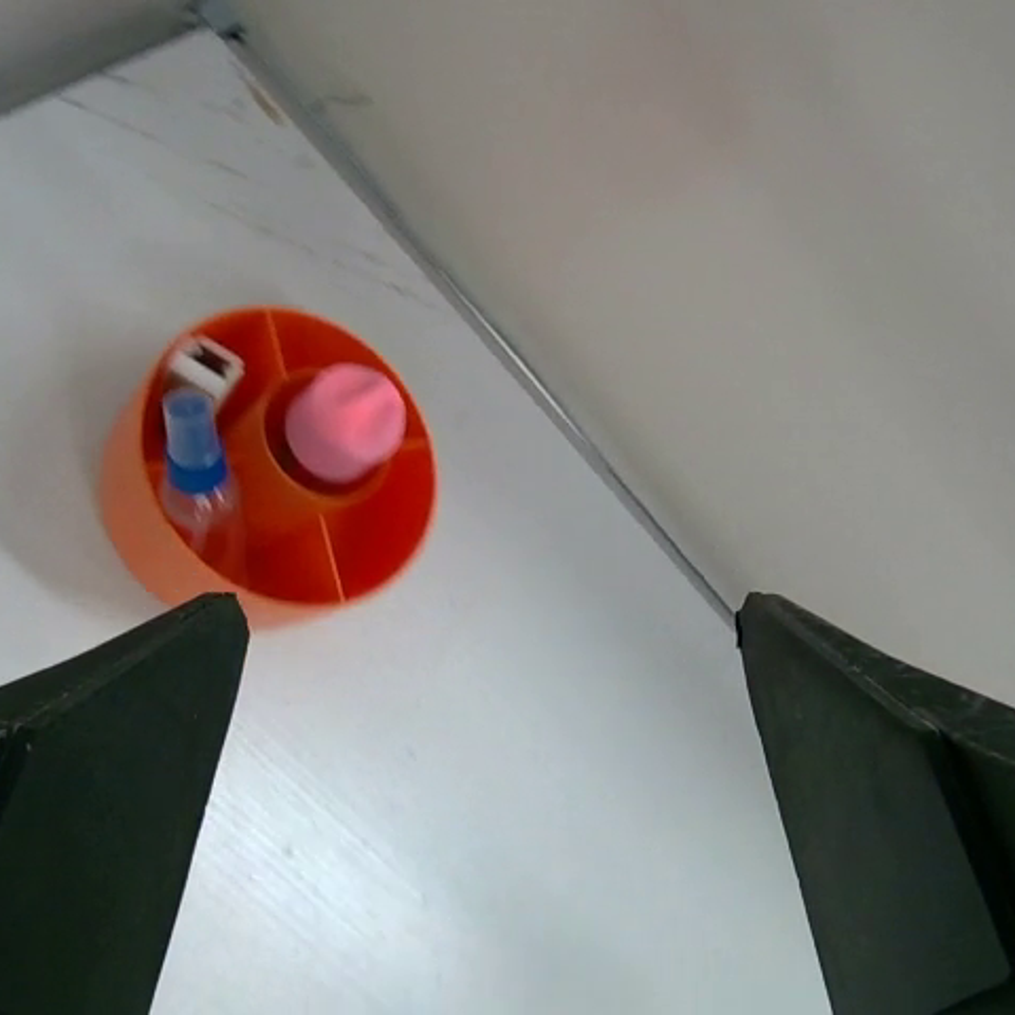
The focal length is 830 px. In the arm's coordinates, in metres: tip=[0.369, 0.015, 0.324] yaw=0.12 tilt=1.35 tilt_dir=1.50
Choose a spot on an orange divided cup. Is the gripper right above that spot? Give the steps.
Orange divided cup: at (322, 548)
Spot straight below the gripper: (72, 763)
Error right in the picture ≈ 0.070 m
Error up in the picture ≈ 0.093 m
Picture right, in the arm's axes = (cos(yaw), sin(yaw)) = (cos(0.12), sin(0.12)) = (0.993, 0.120)
Picture up, in the arm's axes = (-sin(yaw), cos(yaw)) = (-0.120, 0.993)
Move = error right × picture right + error up × picture up = 0.070 × (0.993, 0.120) + 0.093 × (-0.120, 0.993) = (0.058, 0.101) m
Target = tip + move = (0.369, 0.015) + (0.058, 0.101) = (0.427, 0.116) m
Distance to move = √(0.058² + 0.101²) = 0.116 m
Lined up (within 0.02 m)? 0.116 ≥ 0.02, so no
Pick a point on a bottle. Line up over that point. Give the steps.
Bottle: at (201, 502)
Spot straight below the gripper: (72, 763)
Error right in the picture ≈ 0.007 m
Error up in the picture ≈ 0.093 m
Picture right, in the arm's axes = (cos(yaw), sin(yaw)) = (cos(0.12), sin(0.12)) = (0.993, 0.120)
Picture up, in the arm's axes = (-sin(yaw), cos(yaw)) = (-0.120, 0.993)
Move = error right × picture right + error up × picture up = 0.007 × (0.993, 0.120) + 0.093 × (-0.120, 0.993) = (-0.004, 0.093) m
Target = tip + move = (0.369, 0.015) + (-0.004, 0.093) = (0.365, 0.108) m
Distance to move = √((-0.004)² + 0.093²) = 0.093 m
Lined up to begin with (within 0.02 m)? 0.093 ≥ 0.02, so no
